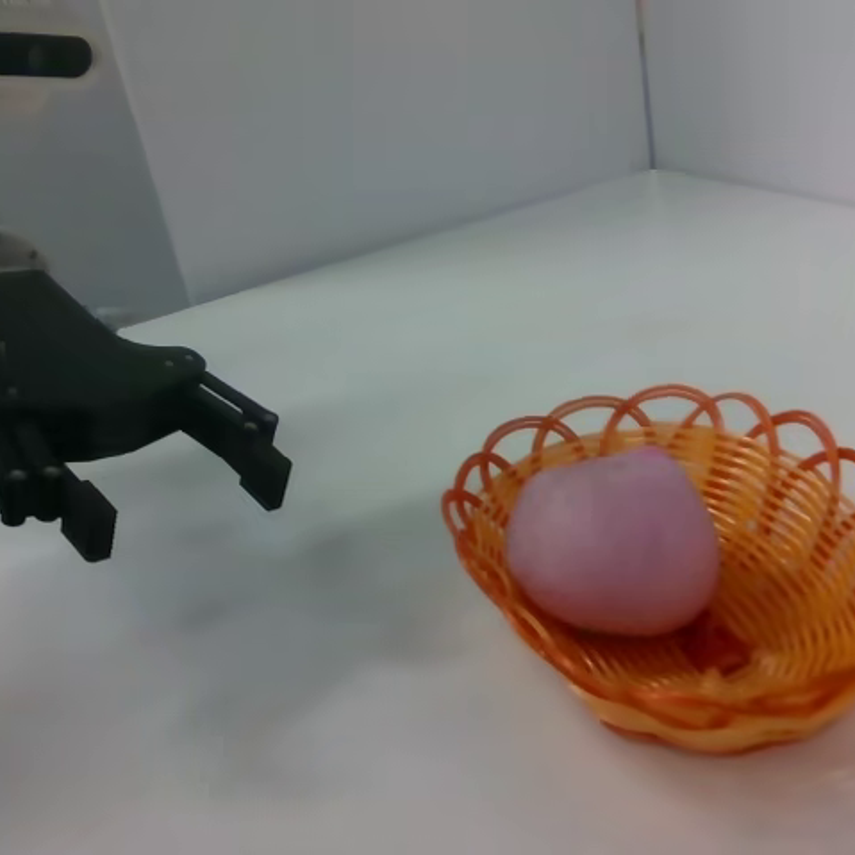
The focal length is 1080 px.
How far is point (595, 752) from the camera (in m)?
0.297
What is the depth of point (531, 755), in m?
0.301
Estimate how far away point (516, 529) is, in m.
0.329
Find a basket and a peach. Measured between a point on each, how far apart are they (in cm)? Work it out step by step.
Basket: at (836, 625), depth ~ 30.1 cm
Peach: at (613, 541), depth ~ 30.4 cm
Gap in the image plane ~ 6.4 cm
Depth gap = 30.4 - 30.1 = 0.3 cm
Total distance = sqrt(gap in the image plane**2 + depth gap**2) = sqrt(6.4**2 + 0.3**2) = 6.4 cm
